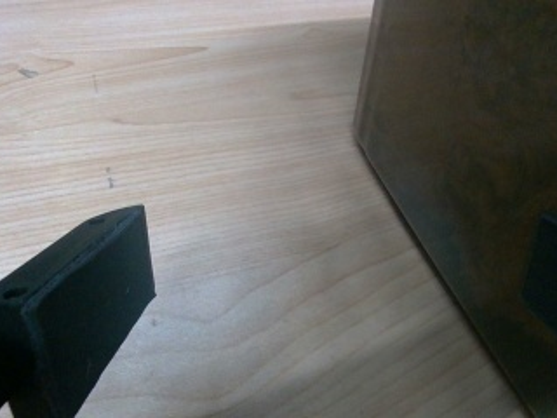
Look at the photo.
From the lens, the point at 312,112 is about 7.9 inches away.
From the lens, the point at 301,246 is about 6.1 inches away.
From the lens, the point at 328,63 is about 9.0 inches away.
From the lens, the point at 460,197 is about 5.0 inches away.
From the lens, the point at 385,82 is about 6.0 inches away.
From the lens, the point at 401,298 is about 5.6 inches away.
